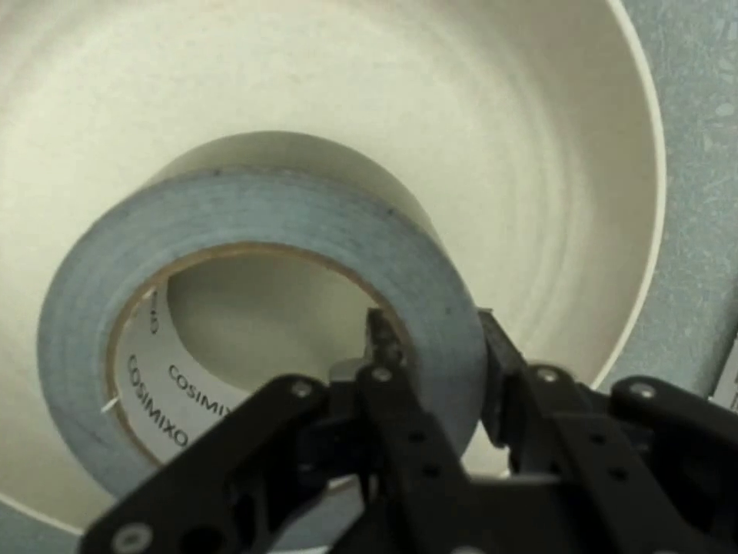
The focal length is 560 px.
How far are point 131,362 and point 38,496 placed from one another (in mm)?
95

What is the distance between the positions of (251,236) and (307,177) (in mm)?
19

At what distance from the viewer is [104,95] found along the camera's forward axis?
0.162 meters

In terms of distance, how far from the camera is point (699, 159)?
201mm

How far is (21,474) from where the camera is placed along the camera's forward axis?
200 mm

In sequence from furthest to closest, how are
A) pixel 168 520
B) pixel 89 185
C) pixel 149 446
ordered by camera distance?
pixel 89 185 > pixel 149 446 > pixel 168 520

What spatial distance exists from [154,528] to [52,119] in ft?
0.437

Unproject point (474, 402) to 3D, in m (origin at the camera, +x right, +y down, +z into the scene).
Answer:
(0.027, 0.033, 0.151)

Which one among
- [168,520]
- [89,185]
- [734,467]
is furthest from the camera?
[89,185]

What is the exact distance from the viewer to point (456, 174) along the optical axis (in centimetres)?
18.7

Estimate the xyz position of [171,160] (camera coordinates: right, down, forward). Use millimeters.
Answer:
(-62, -37, 173)

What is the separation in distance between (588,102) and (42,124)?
0.163m

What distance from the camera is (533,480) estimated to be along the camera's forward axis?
10.0 centimetres

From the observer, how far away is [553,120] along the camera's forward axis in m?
0.178

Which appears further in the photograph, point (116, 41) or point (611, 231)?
point (611, 231)

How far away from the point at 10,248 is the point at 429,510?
0.167 m

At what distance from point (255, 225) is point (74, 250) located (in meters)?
0.043

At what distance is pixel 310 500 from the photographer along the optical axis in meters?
0.120

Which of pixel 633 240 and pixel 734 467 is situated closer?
pixel 734 467

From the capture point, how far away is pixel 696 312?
232 millimetres

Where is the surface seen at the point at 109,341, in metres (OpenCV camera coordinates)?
(-0.064, 0.016, 0.134)

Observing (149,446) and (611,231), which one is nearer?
(149,446)

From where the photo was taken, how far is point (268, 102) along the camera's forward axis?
0.169 m
